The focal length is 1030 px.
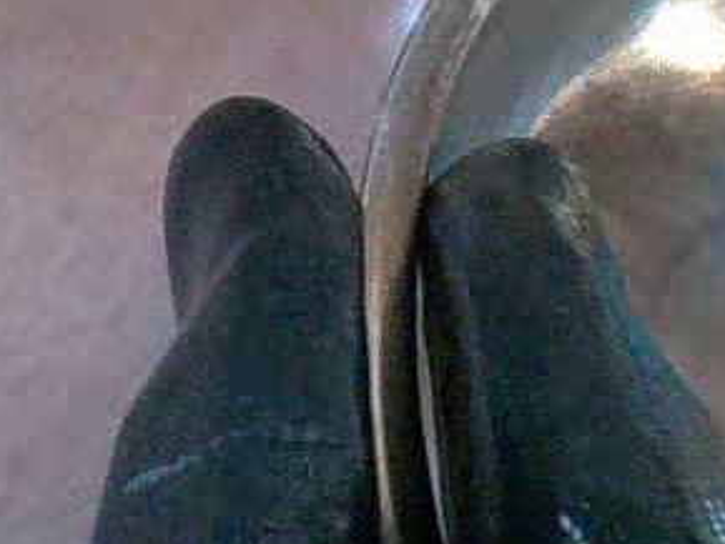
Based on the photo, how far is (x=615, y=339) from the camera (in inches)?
2.69

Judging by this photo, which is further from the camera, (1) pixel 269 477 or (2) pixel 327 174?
(2) pixel 327 174

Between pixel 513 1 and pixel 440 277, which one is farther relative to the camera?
pixel 513 1

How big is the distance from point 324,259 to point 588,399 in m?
0.02

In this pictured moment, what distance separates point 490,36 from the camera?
111mm

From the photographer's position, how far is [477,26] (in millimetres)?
104

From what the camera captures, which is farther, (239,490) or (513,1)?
(513,1)

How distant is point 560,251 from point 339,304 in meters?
0.02

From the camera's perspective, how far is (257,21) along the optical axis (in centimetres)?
17.6

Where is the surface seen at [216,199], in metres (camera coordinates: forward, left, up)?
(0.089, 0.013, 0.006)

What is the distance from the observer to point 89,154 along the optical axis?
0.464 ft

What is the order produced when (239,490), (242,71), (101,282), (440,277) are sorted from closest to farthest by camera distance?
(239,490) < (440,277) < (101,282) < (242,71)

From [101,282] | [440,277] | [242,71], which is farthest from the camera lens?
[242,71]

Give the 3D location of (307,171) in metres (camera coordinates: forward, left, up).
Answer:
(0.087, 0.005, 0.009)

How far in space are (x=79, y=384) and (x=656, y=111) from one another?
9.6 centimetres

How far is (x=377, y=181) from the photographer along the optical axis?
3.57 inches

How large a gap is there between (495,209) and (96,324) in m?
0.06

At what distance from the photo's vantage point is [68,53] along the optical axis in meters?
0.15

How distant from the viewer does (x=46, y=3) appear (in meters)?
0.16

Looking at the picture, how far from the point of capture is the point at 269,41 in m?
0.17

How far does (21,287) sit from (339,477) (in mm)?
76

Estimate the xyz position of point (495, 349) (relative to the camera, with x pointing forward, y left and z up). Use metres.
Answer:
(0.069, -0.009, -0.005)

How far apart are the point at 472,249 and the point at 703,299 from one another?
84 millimetres
